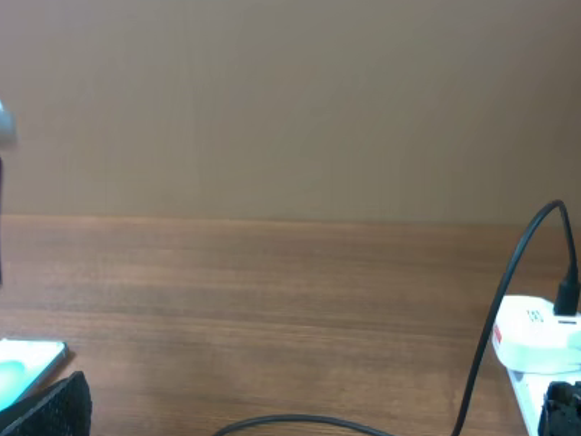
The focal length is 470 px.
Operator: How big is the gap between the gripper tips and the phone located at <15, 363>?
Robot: 14.9 inches
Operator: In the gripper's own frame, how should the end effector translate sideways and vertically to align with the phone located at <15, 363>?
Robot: left 9.7 inches; down 7.2 inches
